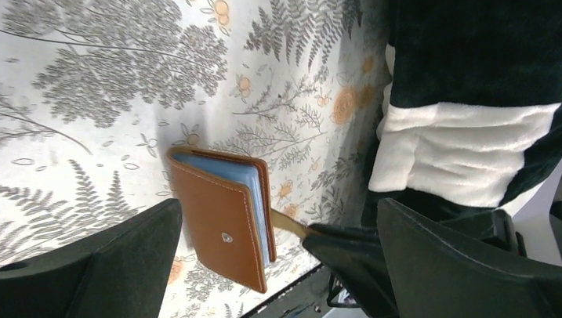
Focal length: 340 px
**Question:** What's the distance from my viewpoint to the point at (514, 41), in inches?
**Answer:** approximately 11 in

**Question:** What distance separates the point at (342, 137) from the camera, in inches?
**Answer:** approximately 16 in

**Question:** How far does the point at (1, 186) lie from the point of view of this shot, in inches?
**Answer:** approximately 7 in

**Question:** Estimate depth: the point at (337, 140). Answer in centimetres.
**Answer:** approximately 40 cm

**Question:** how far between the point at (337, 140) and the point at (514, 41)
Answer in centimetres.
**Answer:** approximately 20 cm

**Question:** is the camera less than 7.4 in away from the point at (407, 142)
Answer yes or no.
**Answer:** no

